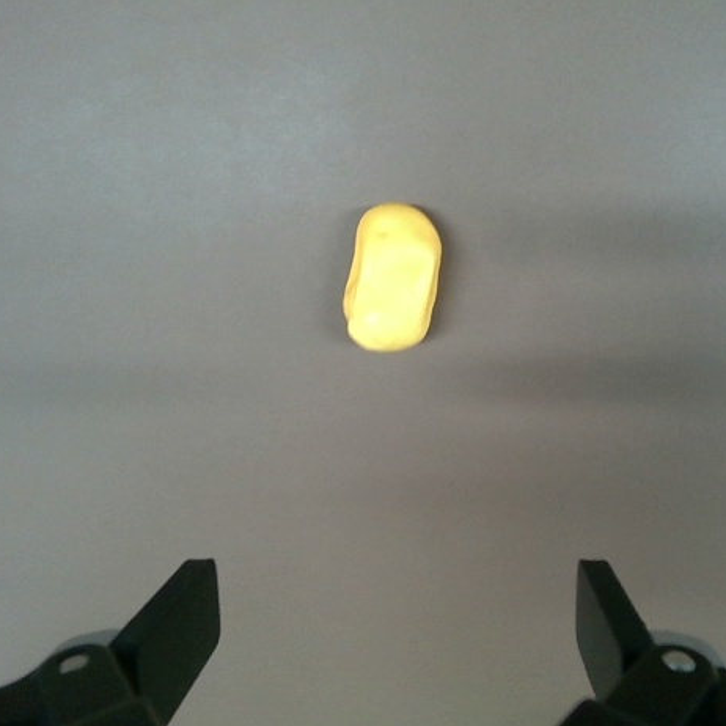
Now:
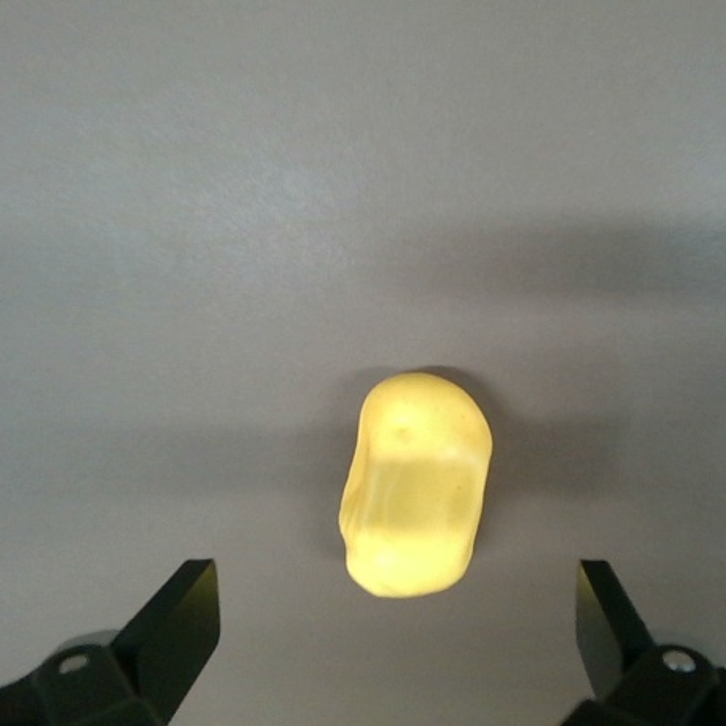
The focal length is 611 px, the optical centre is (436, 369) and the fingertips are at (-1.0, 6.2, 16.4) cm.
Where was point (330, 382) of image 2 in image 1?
[337, 216]
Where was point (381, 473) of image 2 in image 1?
[369, 260]
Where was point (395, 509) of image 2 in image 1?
[379, 283]
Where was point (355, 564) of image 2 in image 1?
[353, 325]
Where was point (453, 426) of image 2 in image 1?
[417, 231]
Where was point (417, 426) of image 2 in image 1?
[394, 230]
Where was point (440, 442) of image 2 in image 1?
[408, 240]
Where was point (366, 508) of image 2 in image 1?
[360, 285]
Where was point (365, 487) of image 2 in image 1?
[359, 273]
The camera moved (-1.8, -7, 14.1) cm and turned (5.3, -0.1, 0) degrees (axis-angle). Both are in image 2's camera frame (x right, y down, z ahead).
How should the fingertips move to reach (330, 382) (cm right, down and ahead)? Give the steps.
Match in image 1: (337, 216)
Lens distortion: small
With the camera's turn undone = (337, 216) rotated by (-5.3, 0.1, 0) degrees = (340, 275)
Shift in y = 275 − 382 = -107 px
Pixels from centre = 275 − 369 = -94 px
Depth = (focal length × move down − pixels from centre × move ahead) / shift = (611 × (-7) − (-94) × 14.1) / (-107) = (-4277 − (-1325.4)) / (-107) = -2951.6 / (-107) = 27.6 cm
Right of the camera = (x − centre x) × depth / focal length = (330 − 436) × 27.6 / 611 = -4.8 cm
Down from the camera = (y − centre y) × depth / focal length = (382 − 369) × 27.6 / 611 = 0.6 cm
From the fingertips = (right, down, depth) − fingertips = (-4.8, 0.6, 27.6) − (-1.0, 6.2, 16.4) = (-3.8, -5.6, 11.2) cm
Between the fingers? no
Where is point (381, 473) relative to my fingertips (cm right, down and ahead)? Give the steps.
Match in image 1: (369, 260)
Lens distortion: small
With the camera's turn undone = (369, 260) rotated by (-5.3, 0.1, 0) degrees = (371, 318)
Shift in y = 318 − 473 = -155 px
Pixels from centre = 318 − 369 = -51 px
Depth = (focal length × move down − pixels from centre × move ahead) / shift = (611 × (-7) − (-51) × 14.1) / (-155) = (-4277 − (-719.1)) / (-155) = -3557.9 / (-155) = 23.0 cm
Right of the camera = (x − centre x) × depth / focal length = (381 − 436) × 23.0 / 611 = -2.1 cm
Down from the camera = (y − centre y) × depth / focal length = (473 − 369) × 23.0 / 611 = 3.9 cm
From the fingertips = (right, down, depth) − fingertips = (-2.1, 3.9, 23.0) − (-1.0, 6.2, 16.4) = (-1.1, -2.3, 6.6) cm
Between the fingers? no
